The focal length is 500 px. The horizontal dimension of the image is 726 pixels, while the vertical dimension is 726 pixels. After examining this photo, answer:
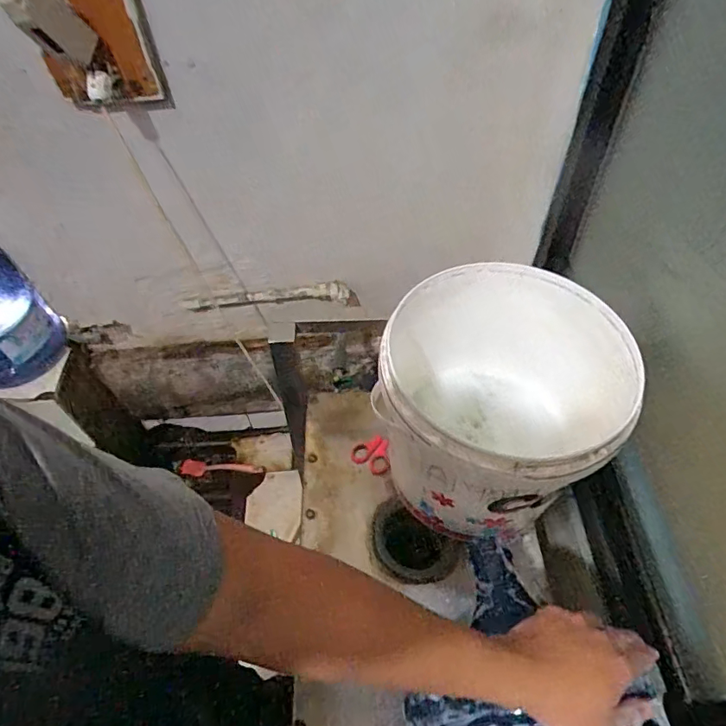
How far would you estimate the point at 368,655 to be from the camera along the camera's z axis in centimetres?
37.1

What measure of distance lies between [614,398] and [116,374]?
4.100 feet

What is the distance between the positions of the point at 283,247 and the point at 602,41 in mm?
724

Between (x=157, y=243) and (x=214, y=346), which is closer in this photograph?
(x=157, y=243)

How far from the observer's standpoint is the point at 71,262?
3.830ft

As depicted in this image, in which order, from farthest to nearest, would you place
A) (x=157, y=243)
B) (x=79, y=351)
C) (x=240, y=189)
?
(x=79, y=351)
(x=157, y=243)
(x=240, y=189)

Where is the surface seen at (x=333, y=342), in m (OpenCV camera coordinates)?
(-0.080, -0.054, 1.338)

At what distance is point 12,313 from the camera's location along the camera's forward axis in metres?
1.19

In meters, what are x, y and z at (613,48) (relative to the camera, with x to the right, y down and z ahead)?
(0.332, -0.417, 0.665)

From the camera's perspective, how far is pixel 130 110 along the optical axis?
0.83 metres

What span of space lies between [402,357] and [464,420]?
0.15 m

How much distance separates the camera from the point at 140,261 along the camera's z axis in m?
1.18

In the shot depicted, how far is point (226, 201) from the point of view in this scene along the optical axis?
1.02 meters

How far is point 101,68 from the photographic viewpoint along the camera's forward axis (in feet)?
2.47

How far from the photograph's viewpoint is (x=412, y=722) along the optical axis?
49.8 cm

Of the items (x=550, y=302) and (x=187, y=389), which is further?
(x=187, y=389)

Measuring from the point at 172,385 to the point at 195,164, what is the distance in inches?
27.98

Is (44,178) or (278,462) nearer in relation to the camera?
(44,178)

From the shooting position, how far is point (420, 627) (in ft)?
1.27

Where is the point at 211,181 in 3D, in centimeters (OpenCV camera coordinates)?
(-29.7, -35.4, 98.0)

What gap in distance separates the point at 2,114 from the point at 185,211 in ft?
1.09

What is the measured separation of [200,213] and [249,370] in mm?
490

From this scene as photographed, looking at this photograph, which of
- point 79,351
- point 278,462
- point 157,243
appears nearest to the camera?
point 157,243
